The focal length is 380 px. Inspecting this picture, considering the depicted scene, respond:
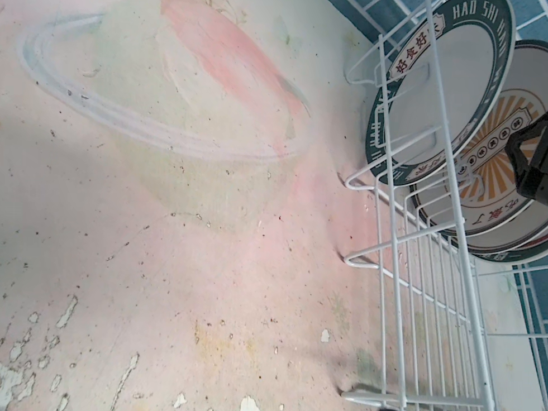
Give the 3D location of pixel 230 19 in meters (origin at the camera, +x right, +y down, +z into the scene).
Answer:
(-0.044, -0.164, 0.354)

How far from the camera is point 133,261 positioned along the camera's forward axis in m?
0.219

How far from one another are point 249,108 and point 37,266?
217 mm

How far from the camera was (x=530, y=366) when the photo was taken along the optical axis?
2.172ft

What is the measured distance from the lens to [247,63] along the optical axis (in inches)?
13.90

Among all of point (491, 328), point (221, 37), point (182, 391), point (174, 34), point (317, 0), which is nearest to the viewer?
point (182, 391)

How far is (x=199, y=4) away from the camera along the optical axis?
32.9 centimetres

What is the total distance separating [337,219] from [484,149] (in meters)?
0.194

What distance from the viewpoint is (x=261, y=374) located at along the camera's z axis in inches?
10.49

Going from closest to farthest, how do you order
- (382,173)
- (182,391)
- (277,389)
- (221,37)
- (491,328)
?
1. (182,391)
2. (277,389)
3. (221,37)
4. (382,173)
5. (491,328)

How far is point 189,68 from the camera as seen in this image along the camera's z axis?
0.297 metres

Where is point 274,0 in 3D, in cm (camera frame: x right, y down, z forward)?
(-0.3, -21.0, 41.9)

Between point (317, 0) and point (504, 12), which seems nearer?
point (504, 12)

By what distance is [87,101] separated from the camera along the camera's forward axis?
0.741ft

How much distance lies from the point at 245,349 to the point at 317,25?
37.0 cm

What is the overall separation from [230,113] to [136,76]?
87 mm

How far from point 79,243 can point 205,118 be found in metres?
0.139

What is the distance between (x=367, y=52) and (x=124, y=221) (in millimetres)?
442

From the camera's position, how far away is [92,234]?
0.206 metres

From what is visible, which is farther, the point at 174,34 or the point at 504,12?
the point at 504,12

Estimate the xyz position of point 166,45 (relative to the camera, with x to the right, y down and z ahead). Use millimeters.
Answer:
(-86, -117, 287)

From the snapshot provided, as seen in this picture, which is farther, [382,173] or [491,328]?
[491,328]

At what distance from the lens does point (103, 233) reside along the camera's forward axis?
0.210 meters
